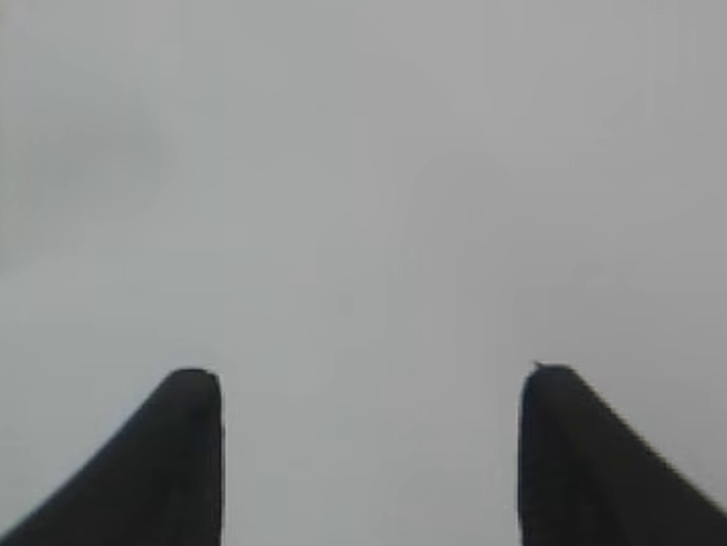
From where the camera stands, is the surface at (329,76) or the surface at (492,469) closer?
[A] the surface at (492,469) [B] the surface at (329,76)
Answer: [A]
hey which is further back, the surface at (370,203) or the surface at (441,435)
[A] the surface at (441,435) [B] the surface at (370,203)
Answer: [B]
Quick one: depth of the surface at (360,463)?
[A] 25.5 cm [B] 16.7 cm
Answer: [A]
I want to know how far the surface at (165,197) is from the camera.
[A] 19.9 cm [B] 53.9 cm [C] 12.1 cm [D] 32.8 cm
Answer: [D]
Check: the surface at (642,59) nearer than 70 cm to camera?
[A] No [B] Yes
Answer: [B]
